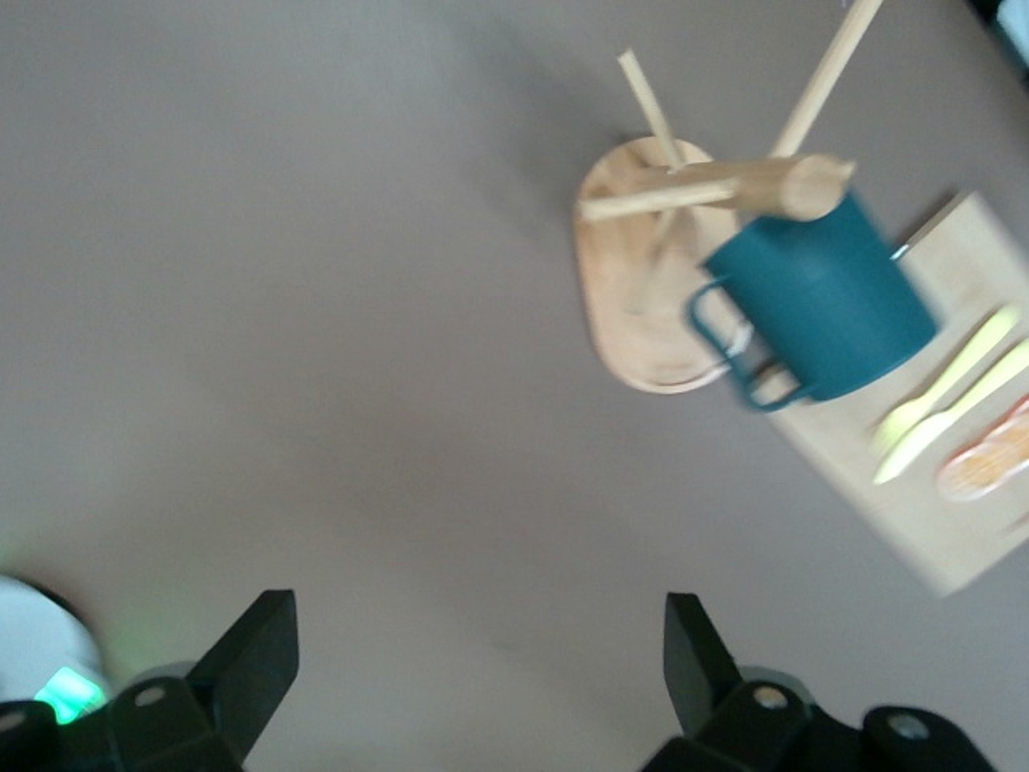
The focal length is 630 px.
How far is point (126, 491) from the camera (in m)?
0.584
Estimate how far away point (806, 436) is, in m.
0.576
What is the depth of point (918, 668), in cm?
69.1
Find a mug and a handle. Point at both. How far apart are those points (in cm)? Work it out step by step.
Mug: pixel (820, 288), depth: about 28.1 cm
Handle: pixel (991, 385), depth: about 56.0 cm
Difference across the image: about 29.4 cm
Depth difference = 56.0 - 28.1 = 27.9 cm
Distance = sqrt(difference across the image^2 + depth difference^2) = sqrt(29.4^2 + 27.9^2) = 40.5 cm
